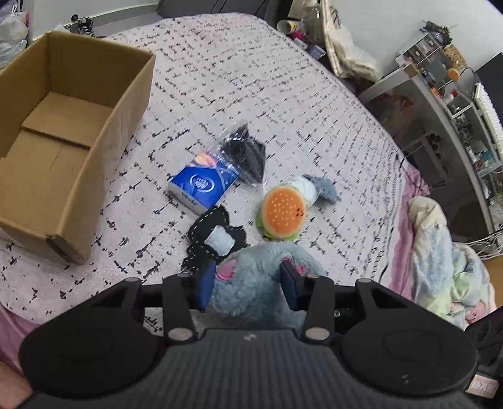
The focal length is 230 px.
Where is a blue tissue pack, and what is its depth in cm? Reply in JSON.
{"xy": [201, 183], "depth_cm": 22.8}
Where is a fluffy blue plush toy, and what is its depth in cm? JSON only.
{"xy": [247, 291], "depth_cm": 13.7}
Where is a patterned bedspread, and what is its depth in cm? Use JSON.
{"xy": [222, 68], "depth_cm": 35.4}
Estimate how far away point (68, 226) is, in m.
0.10
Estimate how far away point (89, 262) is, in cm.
16.9
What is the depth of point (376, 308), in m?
0.07
